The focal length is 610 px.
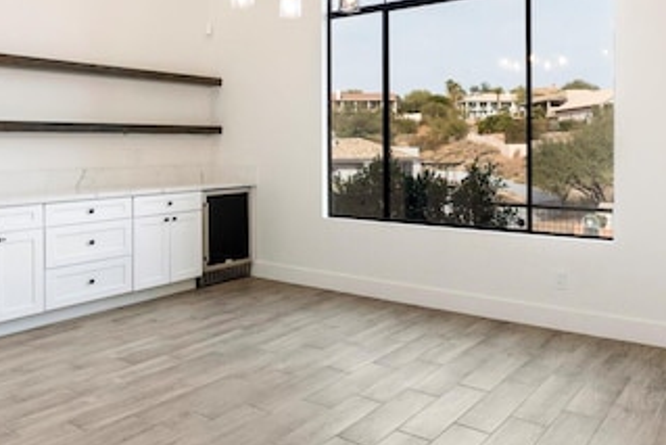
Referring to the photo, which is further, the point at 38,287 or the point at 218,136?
the point at 218,136

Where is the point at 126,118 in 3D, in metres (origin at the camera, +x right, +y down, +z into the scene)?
(-1.92, -0.99, 5.71)

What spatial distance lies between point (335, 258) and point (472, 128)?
1.70 m

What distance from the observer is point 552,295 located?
14.2 ft

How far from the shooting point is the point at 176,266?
543 cm

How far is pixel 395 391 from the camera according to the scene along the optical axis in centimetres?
335

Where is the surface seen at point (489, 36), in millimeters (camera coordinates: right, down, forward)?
(1221, -1449, 4589)

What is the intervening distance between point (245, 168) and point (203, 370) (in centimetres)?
285

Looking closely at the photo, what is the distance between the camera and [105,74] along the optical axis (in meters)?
5.34

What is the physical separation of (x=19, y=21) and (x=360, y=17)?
9.20 ft

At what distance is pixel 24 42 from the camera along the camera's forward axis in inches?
194

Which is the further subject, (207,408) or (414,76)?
(414,76)

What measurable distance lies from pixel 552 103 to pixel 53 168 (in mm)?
4034

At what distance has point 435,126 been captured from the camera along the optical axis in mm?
5038

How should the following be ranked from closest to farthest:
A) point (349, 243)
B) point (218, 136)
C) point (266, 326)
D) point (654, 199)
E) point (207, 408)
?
point (207, 408)
point (654, 199)
point (266, 326)
point (349, 243)
point (218, 136)

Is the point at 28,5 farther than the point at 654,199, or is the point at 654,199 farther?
the point at 28,5

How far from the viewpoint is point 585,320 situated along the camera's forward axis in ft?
13.7

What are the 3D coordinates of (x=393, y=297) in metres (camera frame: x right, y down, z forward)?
(0.51, 0.61, 5.15)

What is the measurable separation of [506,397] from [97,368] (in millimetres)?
2339

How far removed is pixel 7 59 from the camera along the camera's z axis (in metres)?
4.66

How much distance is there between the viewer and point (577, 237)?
423 cm

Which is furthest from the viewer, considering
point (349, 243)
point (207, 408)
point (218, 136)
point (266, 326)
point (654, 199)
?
point (218, 136)

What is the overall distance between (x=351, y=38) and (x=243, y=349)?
2.92m
